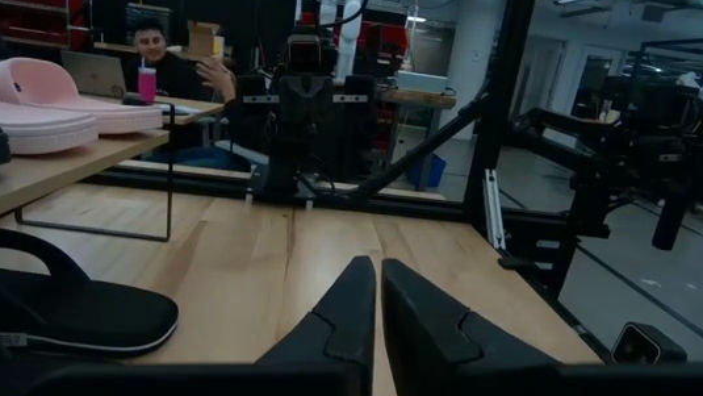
the spot at (171,258) observed depth: 51.3 centimetres
the spot at (486,309) observed depth: 50.7 centimetres
the spot at (296,347) observed depth: 6.2 centimetres
the spot at (348,198) observed depth: 79.1 centimetres
the spot at (239,245) observed depth: 57.6 centimetres
the spot at (277,187) observed depth: 76.5 centimetres
